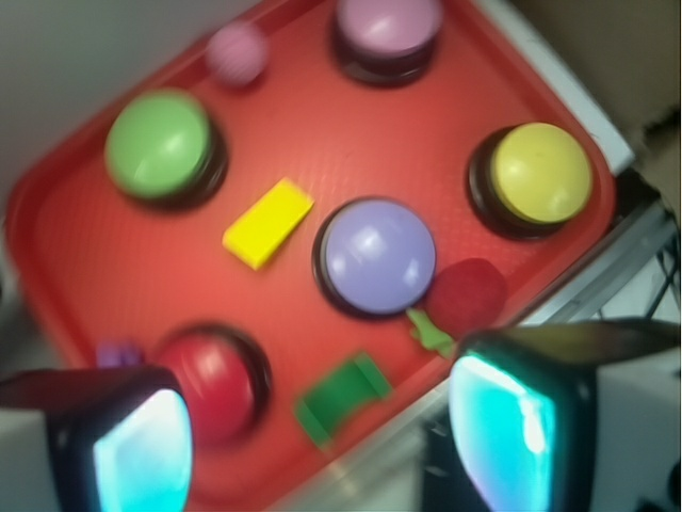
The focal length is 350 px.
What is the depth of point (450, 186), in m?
0.266
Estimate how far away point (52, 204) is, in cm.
27.1
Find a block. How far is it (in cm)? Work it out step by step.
Location: (261, 229)
Endpoints: (237, 256), (296, 187)
Size in the image = sqrt((296 - 237)**2 + (256 - 187)**2) = 91 px
Physical size ~ 6.7 cm
Distance from the camera = focal length * physical size / size in the image = 350 * 6.7 / 91 = 25.8 cm
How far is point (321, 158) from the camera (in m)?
0.267
